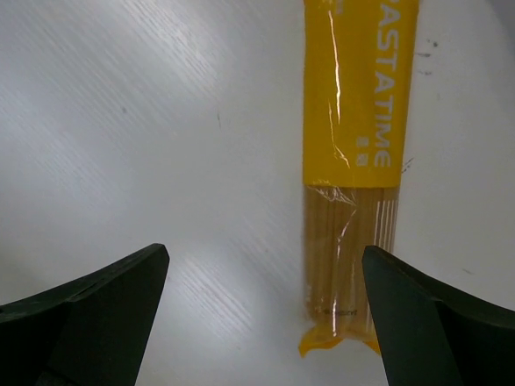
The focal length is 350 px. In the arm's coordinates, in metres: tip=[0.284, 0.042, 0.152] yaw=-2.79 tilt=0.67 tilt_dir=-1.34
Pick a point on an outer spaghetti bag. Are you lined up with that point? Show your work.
Outer spaghetti bag: pixel (360, 39)
Spot straight below the gripper: (254, 195)
Error right in the picture ~ 0.076 m
Error up in the picture ~ 0.117 m
Picture right, in the arm's axes = (cos(yaw), sin(yaw)) = (cos(-2.79), sin(-2.79)) = (-0.939, -0.344)
Picture up, in the arm's axes = (-sin(yaw), cos(yaw)) = (0.344, -0.939)
Move = error right * picture right + error up * picture up = 0.076 * (-0.939, -0.344) + 0.117 * (0.344, -0.939) = (-0.031, -0.136) m
Target = tip + move = (0.284, 0.042) + (-0.031, -0.136) = (0.253, -0.094) m
Distance to move = sqrt((-0.031)**2 + (-0.136)**2) = 0.139 m
Lined up (within 0.02 m)? 0.139 >= 0.02, so no
